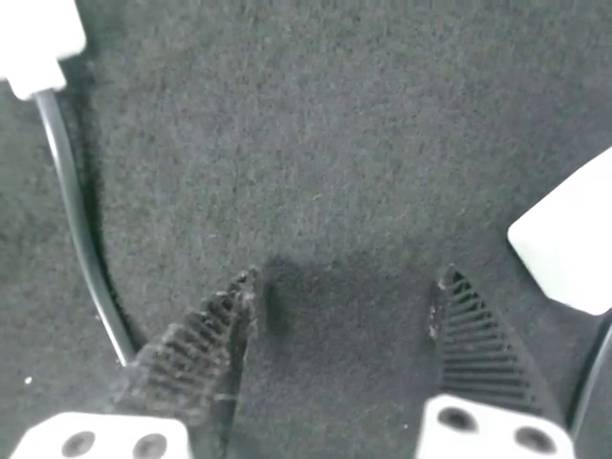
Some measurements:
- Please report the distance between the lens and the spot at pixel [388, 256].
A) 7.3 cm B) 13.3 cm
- B
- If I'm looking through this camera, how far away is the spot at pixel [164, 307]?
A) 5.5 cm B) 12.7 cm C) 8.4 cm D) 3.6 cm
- B
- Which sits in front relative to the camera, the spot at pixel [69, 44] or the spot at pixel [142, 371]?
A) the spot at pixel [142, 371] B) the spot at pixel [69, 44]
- A
